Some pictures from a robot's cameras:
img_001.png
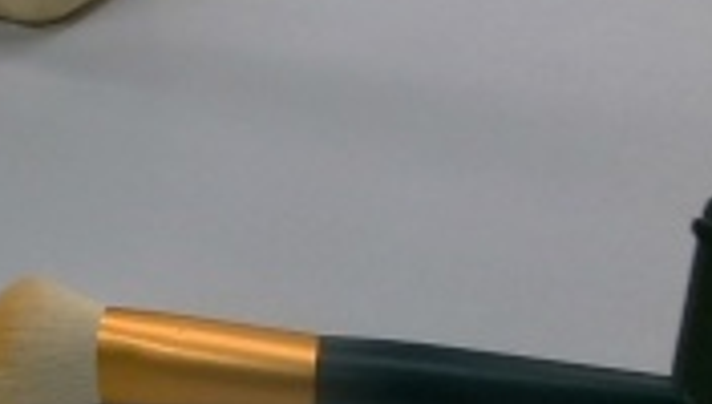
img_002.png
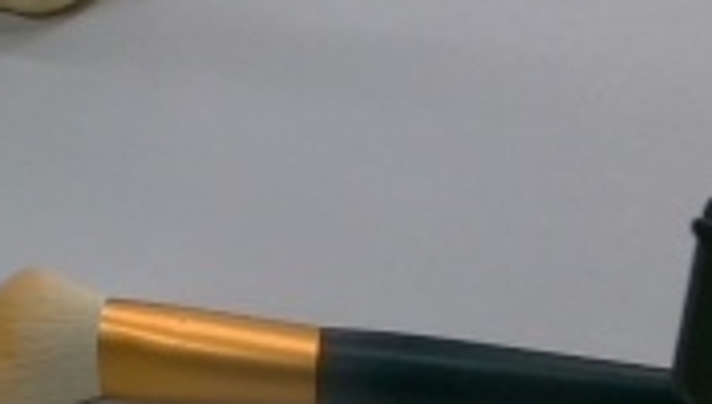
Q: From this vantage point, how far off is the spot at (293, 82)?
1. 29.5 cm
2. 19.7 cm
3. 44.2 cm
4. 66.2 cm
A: 1
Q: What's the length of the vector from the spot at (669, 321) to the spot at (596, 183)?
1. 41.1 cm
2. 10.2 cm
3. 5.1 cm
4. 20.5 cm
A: 3
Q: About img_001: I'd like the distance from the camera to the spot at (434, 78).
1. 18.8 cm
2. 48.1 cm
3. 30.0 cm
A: 3
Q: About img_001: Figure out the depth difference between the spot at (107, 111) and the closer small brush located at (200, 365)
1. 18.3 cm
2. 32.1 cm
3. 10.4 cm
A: 3
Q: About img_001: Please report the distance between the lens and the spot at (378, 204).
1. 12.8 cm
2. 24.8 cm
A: 2
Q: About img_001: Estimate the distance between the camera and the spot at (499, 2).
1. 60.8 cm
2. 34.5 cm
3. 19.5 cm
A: 2
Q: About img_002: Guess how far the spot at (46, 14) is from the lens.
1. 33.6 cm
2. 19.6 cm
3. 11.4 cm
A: 1
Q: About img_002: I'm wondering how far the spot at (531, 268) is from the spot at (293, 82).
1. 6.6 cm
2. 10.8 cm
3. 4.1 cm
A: 2
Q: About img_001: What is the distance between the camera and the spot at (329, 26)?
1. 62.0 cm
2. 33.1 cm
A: 2
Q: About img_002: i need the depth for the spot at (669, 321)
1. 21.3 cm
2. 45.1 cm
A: 1
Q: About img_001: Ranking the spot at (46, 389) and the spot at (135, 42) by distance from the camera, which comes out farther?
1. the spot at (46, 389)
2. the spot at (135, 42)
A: 2
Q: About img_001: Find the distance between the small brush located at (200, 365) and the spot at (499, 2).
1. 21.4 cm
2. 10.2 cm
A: 1
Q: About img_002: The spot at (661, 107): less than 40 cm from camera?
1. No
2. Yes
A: 2
